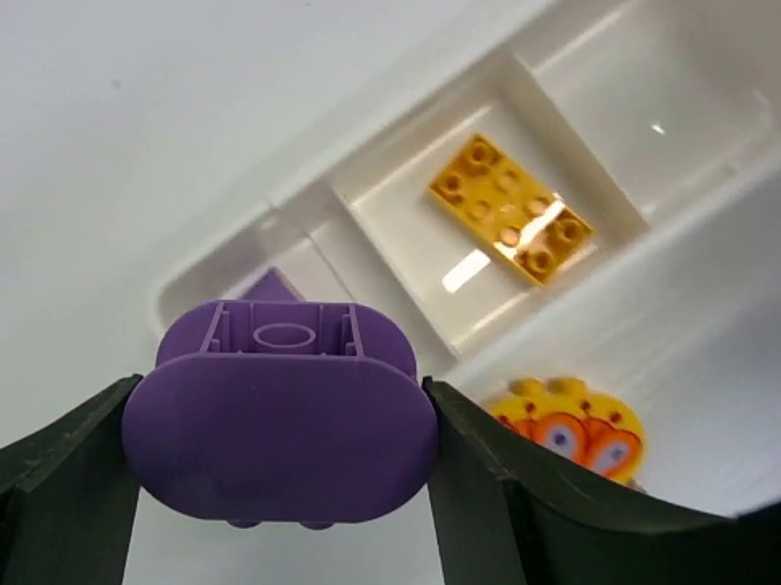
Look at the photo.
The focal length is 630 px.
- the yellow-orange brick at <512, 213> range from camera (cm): 25.5
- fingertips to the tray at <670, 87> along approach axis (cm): 16.0
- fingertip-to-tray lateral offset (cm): right 15.9
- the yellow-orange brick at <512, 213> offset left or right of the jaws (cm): right 8.8
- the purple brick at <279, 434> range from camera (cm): 12.3
